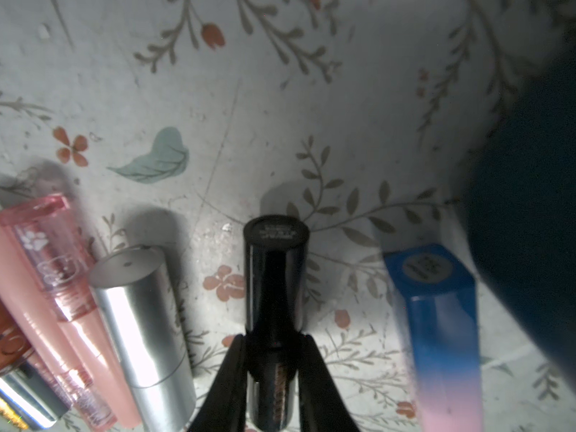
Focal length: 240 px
The silver tube at [143, 329] is at a depth of 3.1 inches.
Going straight from the silver tube at [143, 329] to the surface at [124, 207] covers 1.5 inches.
Measured from the camera, the surface at [505, 356] is 4.0 inches away.
